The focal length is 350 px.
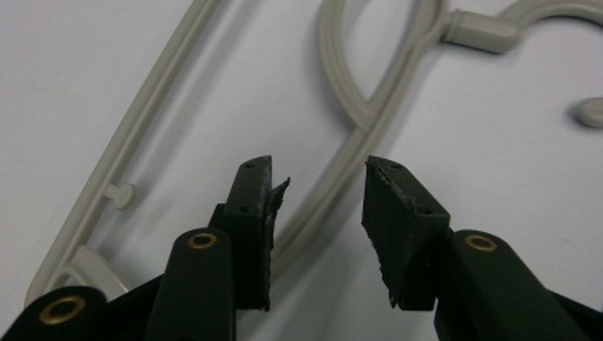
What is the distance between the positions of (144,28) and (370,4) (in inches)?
4.81

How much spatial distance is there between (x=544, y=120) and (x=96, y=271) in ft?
0.568

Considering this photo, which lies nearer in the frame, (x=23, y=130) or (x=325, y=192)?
(x=325, y=192)

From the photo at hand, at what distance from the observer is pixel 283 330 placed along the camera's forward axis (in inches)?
4.75

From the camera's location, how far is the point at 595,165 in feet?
0.425

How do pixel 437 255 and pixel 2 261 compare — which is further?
pixel 2 261

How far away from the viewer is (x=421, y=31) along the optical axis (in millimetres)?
160

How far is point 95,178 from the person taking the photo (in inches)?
5.97

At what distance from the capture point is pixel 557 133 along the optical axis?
0.136 metres

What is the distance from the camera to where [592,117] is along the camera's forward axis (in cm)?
13.4

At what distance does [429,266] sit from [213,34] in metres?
0.157

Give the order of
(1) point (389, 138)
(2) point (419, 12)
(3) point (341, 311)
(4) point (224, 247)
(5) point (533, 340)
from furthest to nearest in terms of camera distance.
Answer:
1. (2) point (419, 12)
2. (1) point (389, 138)
3. (3) point (341, 311)
4. (4) point (224, 247)
5. (5) point (533, 340)

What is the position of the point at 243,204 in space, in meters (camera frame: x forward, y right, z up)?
(0.078, -0.013, -0.008)

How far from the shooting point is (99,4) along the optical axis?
0.655ft

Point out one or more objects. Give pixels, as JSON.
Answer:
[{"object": "hanger", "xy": [367, 116]}]

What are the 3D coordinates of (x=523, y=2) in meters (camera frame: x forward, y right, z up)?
(0.159, 0.101, 0.077)

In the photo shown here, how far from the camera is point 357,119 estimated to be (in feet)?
0.468
